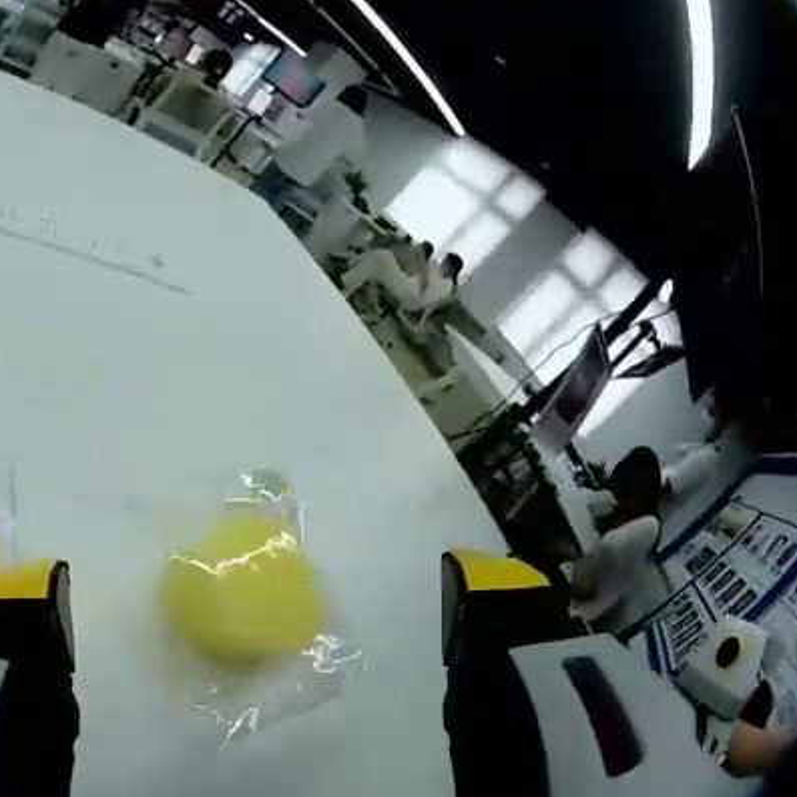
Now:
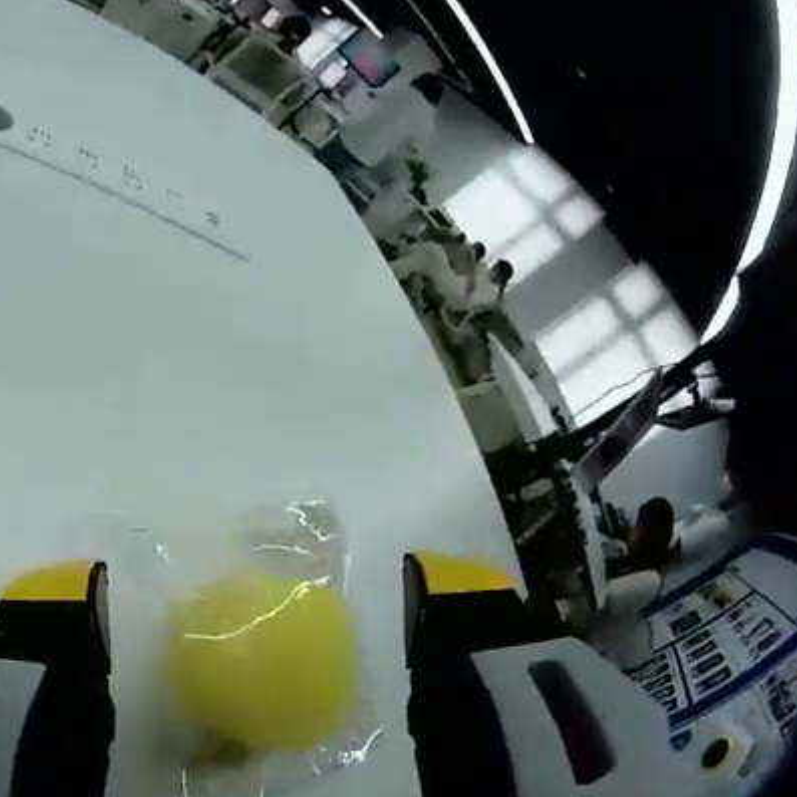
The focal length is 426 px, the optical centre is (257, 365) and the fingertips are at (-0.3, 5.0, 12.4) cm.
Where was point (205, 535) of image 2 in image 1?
[180, 507]
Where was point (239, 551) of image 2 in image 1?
[213, 511]
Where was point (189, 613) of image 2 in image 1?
[177, 560]
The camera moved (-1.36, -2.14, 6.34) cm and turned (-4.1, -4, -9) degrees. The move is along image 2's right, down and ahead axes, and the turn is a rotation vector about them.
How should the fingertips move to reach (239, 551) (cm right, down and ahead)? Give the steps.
Same point in image 1: (213, 511)
Lens distortion: small
Corrected for the turn = (213, 511) rotated by (4.1, 4, 9) degrees = (224, 471)
Shift in y = 471 - 551 = -80 px
Pixels from centre = 471 - 365 = 106 px
Depth = (focal length · move down - pixels from centre · move ahead) / shift = (426 · (-2.14) - 106 · 6.34) / (-80) = (-911.64 - 672.04) / (-80) = -1583.68 / (-80) = 19.8 cm
Right of the camera ≈ -0.9 cm
Down from the camera ≈ 9.2 cm
Offset = (right, down, depth) - fingertips = (-0.9, 9.2, 19.8) - (-0.3, 5.0, 12.4) = (-0.6, 4.2, 7.4) cm
Is that point where the fingertips would close? no
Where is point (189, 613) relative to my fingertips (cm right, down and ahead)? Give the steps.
Same point in image 1: (177, 560)
Lens distortion: too large to triangulate
Depth ≈ 15.5 cm
Right of the camera ≈ -2.8 cm
Down from the camera ≈ 10.4 cm
Offset = (right, down, depth) - fingertips = (-2.8, 10.4, 15.5) - (-0.3, 5.0, 12.4) = (-2.5, 5.4, 3.1) cm
Is that point where the fingertips would close? no
